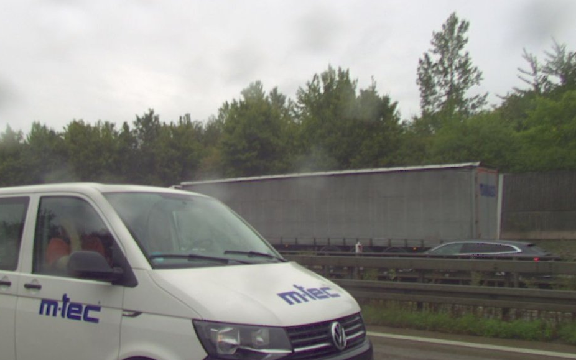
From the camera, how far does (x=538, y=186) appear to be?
2352cm

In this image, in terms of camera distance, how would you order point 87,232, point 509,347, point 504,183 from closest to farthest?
point 87,232 < point 509,347 < point 504,183

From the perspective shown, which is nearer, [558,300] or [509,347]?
[509,347]

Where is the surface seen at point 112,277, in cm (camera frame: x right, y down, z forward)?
(-132, 71, 447)

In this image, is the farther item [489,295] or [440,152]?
[440,152]

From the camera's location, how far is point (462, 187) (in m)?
23.4

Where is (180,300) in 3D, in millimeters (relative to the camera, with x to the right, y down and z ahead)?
(-829, 893, 4643)

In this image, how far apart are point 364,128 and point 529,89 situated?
73.6 ft

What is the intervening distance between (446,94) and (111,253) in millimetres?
52315

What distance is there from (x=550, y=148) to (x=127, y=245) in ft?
108

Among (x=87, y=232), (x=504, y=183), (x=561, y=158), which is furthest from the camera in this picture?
(x=561, y=158)

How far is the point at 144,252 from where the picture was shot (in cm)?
478

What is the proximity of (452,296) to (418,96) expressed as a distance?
44553 millimetres

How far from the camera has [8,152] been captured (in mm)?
58896

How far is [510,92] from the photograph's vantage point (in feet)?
187

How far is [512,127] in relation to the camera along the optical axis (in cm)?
4312

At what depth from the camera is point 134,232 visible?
589 centimetres

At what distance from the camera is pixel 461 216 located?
2329cm

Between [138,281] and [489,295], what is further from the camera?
[489,295]

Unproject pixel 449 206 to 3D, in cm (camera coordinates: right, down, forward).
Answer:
(556, 98, 2353)

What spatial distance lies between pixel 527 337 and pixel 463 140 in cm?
2749

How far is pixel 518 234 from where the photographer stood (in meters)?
22.3

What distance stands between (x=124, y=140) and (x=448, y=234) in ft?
115
